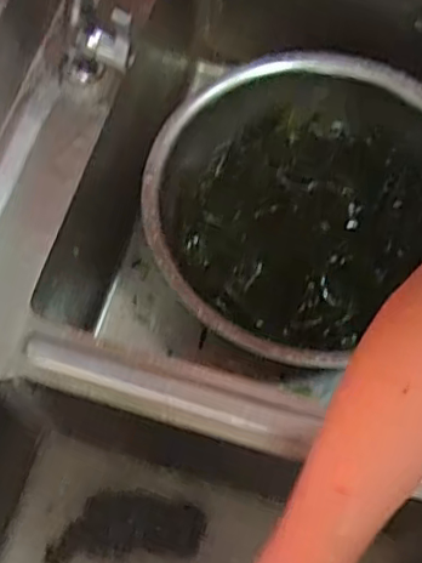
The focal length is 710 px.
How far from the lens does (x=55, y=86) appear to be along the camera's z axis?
69.0 centimetres

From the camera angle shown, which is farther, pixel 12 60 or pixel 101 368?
pixel 12 60

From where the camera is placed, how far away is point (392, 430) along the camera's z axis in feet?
1.293

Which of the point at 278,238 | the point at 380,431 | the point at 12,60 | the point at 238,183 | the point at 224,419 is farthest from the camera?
the point at 238,183

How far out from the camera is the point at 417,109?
3.001 ft

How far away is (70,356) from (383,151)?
507mm

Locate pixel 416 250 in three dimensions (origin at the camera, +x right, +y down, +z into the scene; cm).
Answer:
(24.8, -3.4, 88.3)

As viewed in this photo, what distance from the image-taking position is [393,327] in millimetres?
376

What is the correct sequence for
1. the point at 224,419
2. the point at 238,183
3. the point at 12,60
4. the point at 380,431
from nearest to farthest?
the point at 380,431 → the point at 224,419 → the point at 12,60 → the point at 238,183

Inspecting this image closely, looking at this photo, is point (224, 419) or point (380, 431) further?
point (224, 419)

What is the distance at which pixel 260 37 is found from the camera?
0.959 meters

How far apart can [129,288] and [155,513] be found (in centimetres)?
27.5

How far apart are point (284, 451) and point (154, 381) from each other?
0.118 metres

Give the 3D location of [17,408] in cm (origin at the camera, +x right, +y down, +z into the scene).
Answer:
(-17.1, 11.2, 61.2)

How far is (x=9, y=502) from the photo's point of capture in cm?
74.2

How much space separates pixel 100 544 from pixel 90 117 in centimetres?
43.6

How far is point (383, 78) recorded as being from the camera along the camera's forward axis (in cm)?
89.2

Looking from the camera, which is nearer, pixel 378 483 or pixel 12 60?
pixel 378 483

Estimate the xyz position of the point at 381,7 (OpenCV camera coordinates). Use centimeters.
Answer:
(21.4, -34.0, 95.4)

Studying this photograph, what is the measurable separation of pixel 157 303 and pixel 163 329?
0.032m

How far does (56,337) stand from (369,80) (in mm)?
534

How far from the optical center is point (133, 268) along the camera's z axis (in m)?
0.864

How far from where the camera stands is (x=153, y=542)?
2.391 feet
